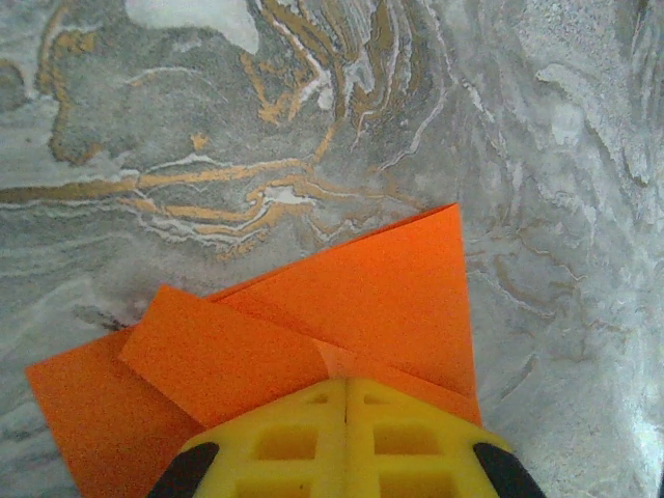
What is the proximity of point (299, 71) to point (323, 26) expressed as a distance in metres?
0.011

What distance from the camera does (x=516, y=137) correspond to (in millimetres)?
127

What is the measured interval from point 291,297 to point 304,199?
20 mm

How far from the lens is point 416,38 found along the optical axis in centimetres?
9.6

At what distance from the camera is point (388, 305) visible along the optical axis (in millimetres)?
100

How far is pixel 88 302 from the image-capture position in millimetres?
62

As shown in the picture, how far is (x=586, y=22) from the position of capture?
0.478ft

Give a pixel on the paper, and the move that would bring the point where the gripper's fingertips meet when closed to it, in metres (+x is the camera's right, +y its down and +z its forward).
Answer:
[363,295], offset (0.005, -0.024, 0.002)

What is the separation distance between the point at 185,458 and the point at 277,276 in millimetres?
34

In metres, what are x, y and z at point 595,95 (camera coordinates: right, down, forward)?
(0.100, -0.060, 0.157)

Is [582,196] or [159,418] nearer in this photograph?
[159,418]

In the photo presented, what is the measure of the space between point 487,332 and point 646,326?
0.541ft

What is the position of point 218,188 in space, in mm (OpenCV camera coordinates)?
(-21, -11, 72)

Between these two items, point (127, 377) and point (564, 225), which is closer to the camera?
point (127, 377)

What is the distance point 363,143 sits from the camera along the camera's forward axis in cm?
9.0

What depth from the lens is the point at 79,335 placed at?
61 mm

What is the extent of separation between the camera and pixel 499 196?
12.5cm

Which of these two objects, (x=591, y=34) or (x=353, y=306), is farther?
(x=591, y=34)
